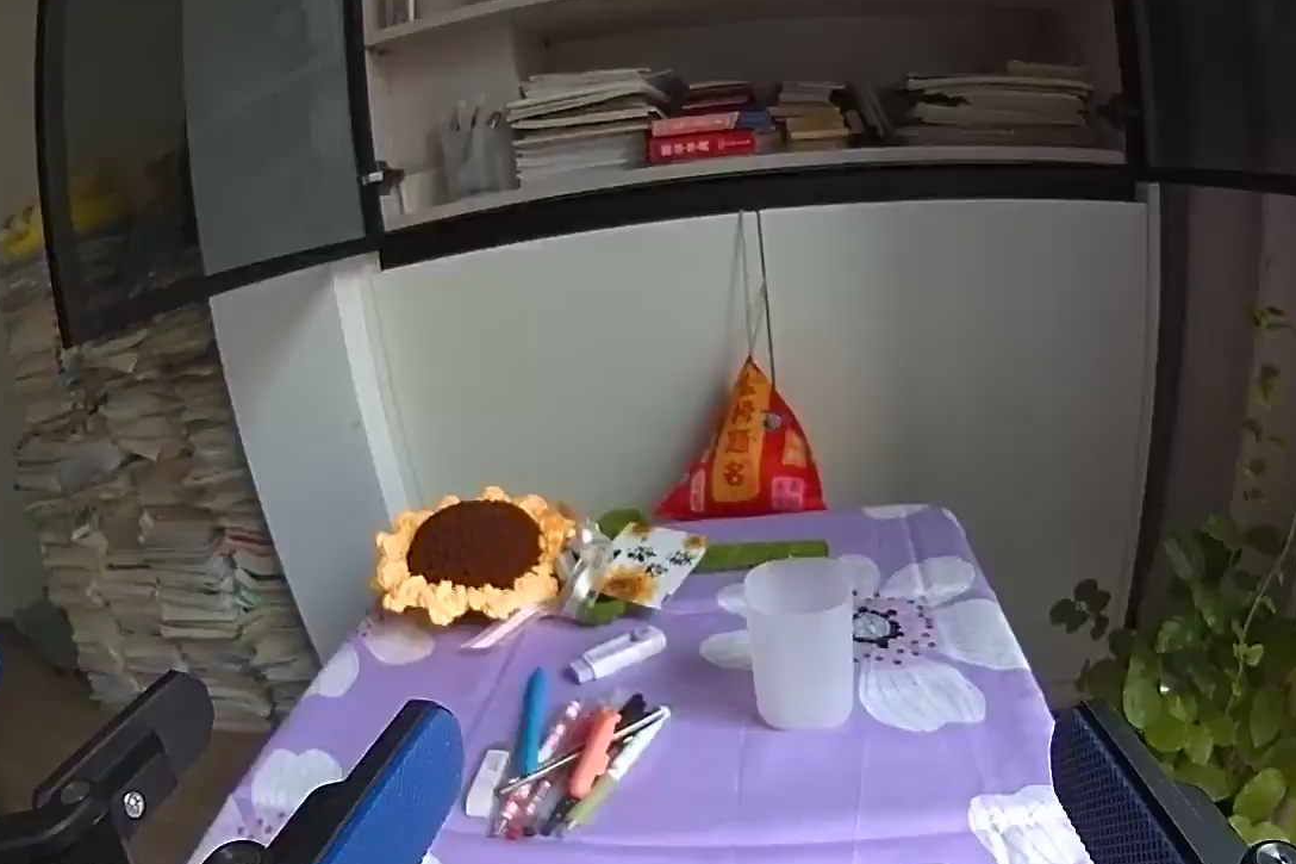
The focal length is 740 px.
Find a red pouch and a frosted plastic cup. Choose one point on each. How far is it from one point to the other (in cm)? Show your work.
Red pouch: pixel (755, 468), depth ~ 80.7 cm
Frosted plastic cup: pixel (796, 662), depth ~ 44.9 cm
Offset in the image plane ~ 13.5 cm
Depth offset = 80.7 - 44.9 = 35.8 cm
Straight-line distance = sqrt(offset in the image plane**2 + depth offset**2) = sqrt(13.5**2 + 35.8**2) = 38.3 cm
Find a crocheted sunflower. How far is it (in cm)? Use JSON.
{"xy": [484, 554], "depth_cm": 61.0}
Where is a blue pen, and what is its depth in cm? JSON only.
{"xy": [537, 678], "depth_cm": 52.9}
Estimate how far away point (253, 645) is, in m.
1.110
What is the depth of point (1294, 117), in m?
0.518
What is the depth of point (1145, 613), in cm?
105.7
